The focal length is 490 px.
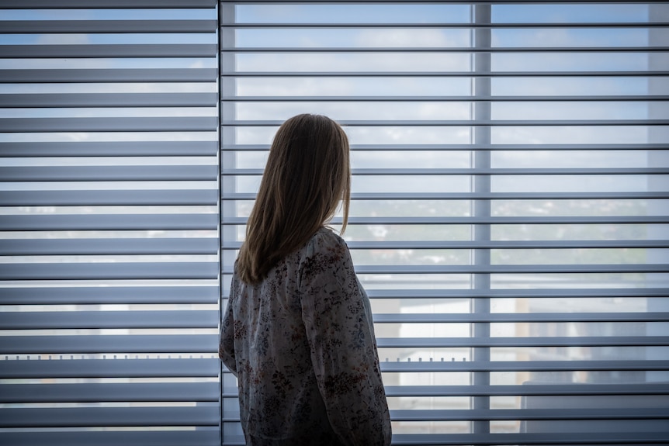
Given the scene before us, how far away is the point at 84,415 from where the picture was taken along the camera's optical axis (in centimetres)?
192

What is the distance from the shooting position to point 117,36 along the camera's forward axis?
1961 millimetres

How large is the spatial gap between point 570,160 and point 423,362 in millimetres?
997

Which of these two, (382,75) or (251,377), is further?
(382,75)

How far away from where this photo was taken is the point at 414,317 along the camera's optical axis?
191 centimetres

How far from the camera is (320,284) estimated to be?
129 cm

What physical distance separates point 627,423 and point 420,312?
0.97 m

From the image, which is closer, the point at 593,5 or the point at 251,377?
the point at 251,377

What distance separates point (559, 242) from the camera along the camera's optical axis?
1914 mm

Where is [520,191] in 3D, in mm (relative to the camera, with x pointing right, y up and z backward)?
(740, 124, -1947)

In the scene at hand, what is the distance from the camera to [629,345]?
1.91 metres

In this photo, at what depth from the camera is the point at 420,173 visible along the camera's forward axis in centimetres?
190

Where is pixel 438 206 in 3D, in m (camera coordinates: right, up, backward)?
(0.41, 0.06, -1.95)

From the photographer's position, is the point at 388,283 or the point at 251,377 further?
the point at 388,283

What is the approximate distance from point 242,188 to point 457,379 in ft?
3.78

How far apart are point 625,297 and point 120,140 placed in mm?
2094

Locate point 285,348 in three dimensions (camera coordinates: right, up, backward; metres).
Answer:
(-0.14, -0.34, -1.34)

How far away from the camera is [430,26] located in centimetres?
191

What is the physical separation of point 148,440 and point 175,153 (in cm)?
113

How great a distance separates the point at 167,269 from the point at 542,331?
1.51 m

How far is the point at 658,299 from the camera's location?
2.02 m
